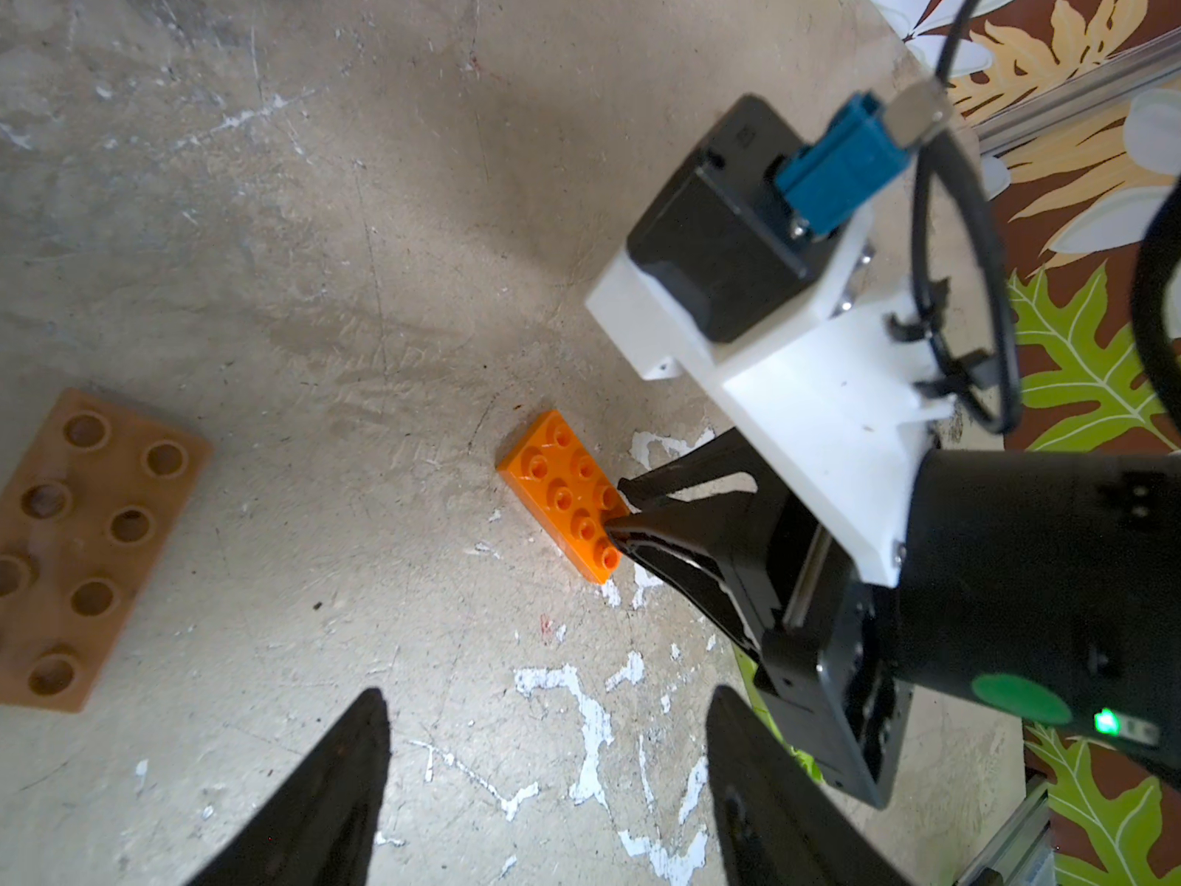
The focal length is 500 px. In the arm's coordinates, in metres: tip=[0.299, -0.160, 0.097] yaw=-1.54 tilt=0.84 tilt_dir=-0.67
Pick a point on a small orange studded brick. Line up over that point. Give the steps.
Small orange studded brick: pixel (556, 478)
Where the gripper would land: (403, 629)
Offset right in the image ≈ 0.054 m
Offset up in the image ≈ 0.048 m
Image right, in the arm's axes = (cos(yaw), sin(yaw)) = (cos(-1.54), sin(-1.54)) = (0.031, -1.000)
Image up, in the arm's axes = (-sin(yaw), cos(yaw)) = (1.000, 0.031)
Move = offset right · image right + offset up · image up = 0.054 · (0.031, -1.000) + 0.048 · (1.000, 0.031) = (0.050, -0.053) m
New position = tip + move = (0.299, -0.160) + (0.050, -0.053) = (0.349, -0.213) m
Length of the move = √(0.050² + (-0.053)²) = 0.073 m
Already lined up (within 0.02 m)? 0.073 ≥ 0.02, so no
